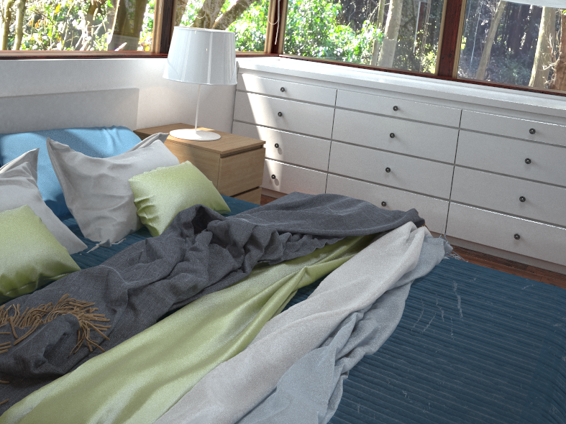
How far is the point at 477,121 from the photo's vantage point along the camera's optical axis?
350 cm

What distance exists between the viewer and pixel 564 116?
129 inches

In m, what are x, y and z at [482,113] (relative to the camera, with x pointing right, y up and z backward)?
(1.11, 0.54, -3.47)

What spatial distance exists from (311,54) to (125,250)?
2921 millimetres

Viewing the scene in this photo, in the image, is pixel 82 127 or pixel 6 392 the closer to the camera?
pixel 6 392

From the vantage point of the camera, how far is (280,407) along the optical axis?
147cm

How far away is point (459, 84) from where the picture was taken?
407cm

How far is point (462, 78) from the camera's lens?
13.6ft

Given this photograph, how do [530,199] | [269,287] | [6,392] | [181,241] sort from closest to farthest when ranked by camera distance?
1. [6,392]
2. [269,287]
3. [181,241]
4. [530,199]

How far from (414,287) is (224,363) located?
0.99 metres

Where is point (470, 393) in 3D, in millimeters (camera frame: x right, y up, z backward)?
(481, -453, -1743)

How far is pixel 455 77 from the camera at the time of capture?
4.18 metres

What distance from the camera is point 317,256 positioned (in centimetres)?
236

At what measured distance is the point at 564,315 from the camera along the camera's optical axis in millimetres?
2277

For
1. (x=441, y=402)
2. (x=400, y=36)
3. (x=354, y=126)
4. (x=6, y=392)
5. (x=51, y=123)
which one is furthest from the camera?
(x=400, y=36)

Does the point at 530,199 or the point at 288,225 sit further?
the point at 530,199

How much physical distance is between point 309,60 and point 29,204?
9.25 feet

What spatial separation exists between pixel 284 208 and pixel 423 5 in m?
2.30

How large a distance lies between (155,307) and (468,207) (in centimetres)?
231

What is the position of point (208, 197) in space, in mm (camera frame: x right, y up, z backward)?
(-320, 65, -2725)

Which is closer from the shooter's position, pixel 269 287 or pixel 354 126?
pixel 269 287

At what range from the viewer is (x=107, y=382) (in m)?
1.44

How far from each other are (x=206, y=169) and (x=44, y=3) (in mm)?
1132
